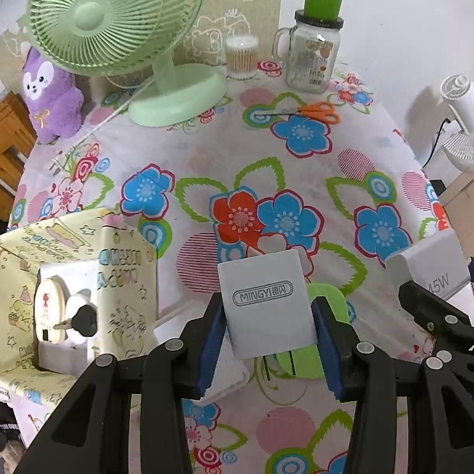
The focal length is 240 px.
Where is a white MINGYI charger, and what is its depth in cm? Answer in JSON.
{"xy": [269, 302], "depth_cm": 10.4}
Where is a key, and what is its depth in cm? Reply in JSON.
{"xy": [83, 321], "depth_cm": 17.0}
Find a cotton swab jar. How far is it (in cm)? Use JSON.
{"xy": [242, 57], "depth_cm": 31.5}
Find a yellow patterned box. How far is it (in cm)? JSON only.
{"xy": [65, 290], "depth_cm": 20.5}
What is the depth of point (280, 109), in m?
0.327
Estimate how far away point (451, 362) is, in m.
0.063
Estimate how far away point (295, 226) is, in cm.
25.7
